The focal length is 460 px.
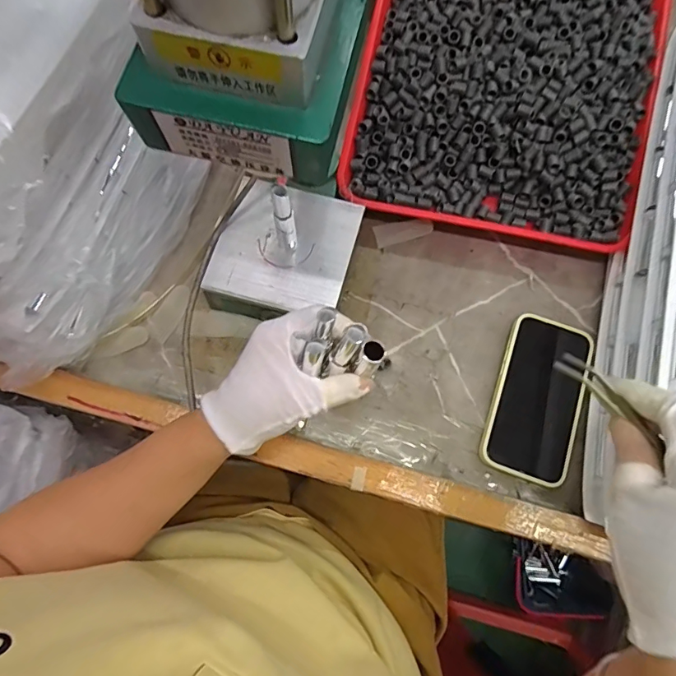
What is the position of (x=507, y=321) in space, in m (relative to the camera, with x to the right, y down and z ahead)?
(0.167, -0.016, 0.452)

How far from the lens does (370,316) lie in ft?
1.486

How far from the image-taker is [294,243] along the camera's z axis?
0.415m

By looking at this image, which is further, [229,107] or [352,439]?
[352,439]

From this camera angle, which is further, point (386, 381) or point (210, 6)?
point (386, 381)

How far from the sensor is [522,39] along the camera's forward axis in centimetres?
46.6

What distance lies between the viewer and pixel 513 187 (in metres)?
0.477

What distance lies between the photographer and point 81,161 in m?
0.375

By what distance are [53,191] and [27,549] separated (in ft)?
0.846

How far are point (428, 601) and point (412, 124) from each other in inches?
18.36

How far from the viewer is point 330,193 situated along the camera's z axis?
455 mm

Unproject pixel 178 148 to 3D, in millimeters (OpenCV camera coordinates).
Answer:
(-81, -95, 231)

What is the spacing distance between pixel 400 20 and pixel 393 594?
0.560 m

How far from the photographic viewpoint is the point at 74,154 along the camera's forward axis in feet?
1.194

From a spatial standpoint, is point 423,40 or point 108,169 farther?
point 423,40

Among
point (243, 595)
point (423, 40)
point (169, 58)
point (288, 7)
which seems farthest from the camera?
point (423, 40)

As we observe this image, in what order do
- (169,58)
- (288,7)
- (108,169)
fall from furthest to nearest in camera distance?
1. (108,169)
2. (169,58)
3. (288,7)

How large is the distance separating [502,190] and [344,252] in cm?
19.1

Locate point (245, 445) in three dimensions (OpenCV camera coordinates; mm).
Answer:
(-64, 74, 316)

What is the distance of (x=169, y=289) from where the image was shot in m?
0.450

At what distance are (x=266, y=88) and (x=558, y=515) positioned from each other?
37.8cm

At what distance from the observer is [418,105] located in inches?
17.98

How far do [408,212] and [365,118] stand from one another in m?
0.108
